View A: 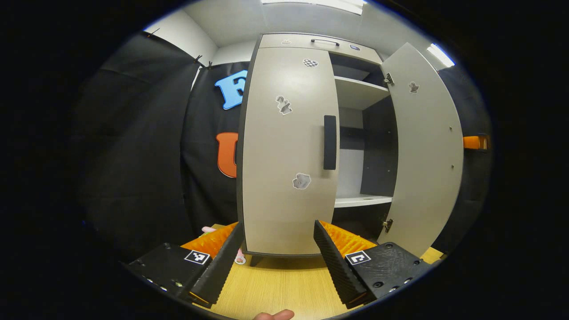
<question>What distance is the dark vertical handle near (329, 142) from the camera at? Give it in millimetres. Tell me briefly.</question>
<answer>That's 295 millimetres.</answer>
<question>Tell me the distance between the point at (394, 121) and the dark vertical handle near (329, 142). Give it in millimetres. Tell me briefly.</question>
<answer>About 307 millimetres.</answer>
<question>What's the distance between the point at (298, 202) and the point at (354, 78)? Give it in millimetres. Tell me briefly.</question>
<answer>~654 millimetres</answer>
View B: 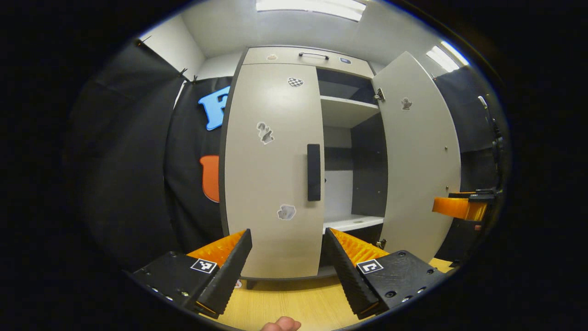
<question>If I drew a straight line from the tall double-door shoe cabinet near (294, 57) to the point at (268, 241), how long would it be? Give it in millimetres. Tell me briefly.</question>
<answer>They're about 624 millimetres apart.</answer>
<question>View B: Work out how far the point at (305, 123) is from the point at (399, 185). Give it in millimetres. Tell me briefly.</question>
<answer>Estimated: 333 millimetres.</answer>
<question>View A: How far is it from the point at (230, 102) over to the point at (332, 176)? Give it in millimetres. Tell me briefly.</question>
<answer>roughly 726 millimetres</answer>
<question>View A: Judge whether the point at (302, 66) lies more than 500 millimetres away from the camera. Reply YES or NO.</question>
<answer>NO.</answer>
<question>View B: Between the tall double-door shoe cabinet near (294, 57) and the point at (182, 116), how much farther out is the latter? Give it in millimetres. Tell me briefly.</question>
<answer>Looks like 268 millimetres.</answer>
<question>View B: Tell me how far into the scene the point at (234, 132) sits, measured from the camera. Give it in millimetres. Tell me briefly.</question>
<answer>The point at (234, 132) sits about 314 millimetres away.</answer>
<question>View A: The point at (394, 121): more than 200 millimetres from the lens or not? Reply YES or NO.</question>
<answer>YES.</answer>
